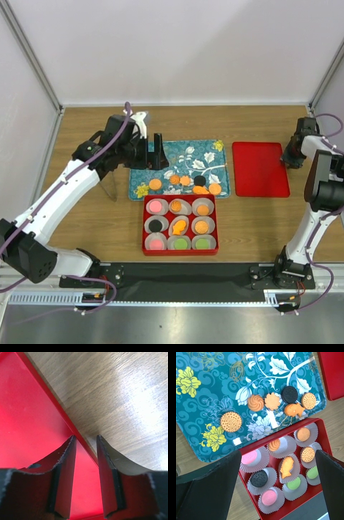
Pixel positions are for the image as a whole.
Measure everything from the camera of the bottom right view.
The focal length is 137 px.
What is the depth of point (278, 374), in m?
0.359
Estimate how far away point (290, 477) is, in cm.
39.1
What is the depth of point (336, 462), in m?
0.104
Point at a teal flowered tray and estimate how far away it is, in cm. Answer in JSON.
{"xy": [197, 408], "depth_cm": 30.0}
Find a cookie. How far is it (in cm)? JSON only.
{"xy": [286, 467], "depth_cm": 38.4}
